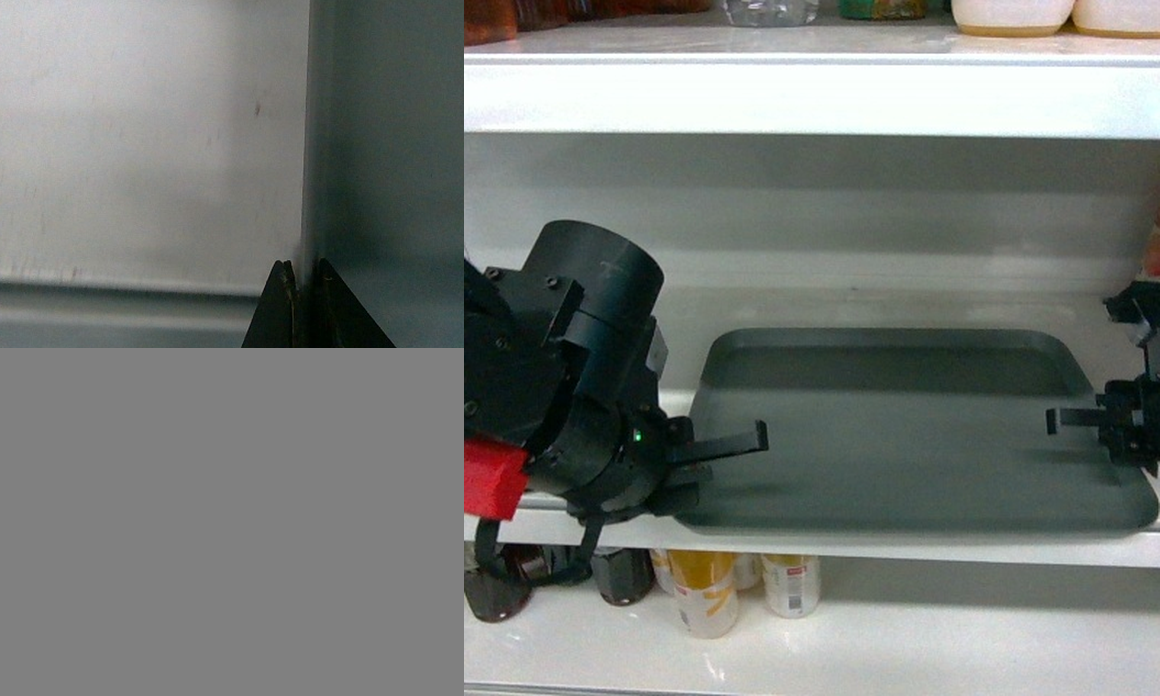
distance from camera to the white shelf near (96, 82)? (in centimetres) Approximately 10.4 centimetres
Report the depth value at the spot at pixel (150, 153). (in centimetres) Approximately 10.3 centimetres
Determine whether the tray near (106, 103) is located at a distance greater than 25 centimetres from the camera. (yes/no) No
Can you tell how far the spot at pixel (16, 66) is from the camera? (in centimetres) Approximately 10.4 centimetres
Is the distance from the camera to the spot at pixel (277, 305) smaller than the distance from the camera to the spot at pixel (146, 138)? (yes/no) Yes
Estimate depth: the spot at pixel (107, 233). (in centimetres) Approximately 10.2 centimetres
Measure how far the tray near (106, 103) and the white shelf near (96, 82) are from each other. (in centimetres) Approximately 0.5 centimetres
In this picture, how far from the camera is the spot at pixel (95, 93)? (in centimetres) Approximately 10.4 centimetres
